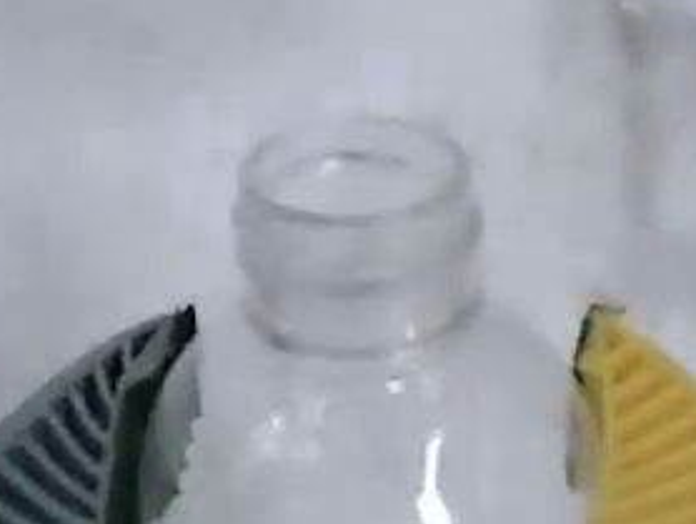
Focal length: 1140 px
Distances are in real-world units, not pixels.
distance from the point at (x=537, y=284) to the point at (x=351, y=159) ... 3.8 cm
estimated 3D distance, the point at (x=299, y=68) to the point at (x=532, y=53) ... 3.4 cm
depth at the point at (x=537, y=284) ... 18.6 cm
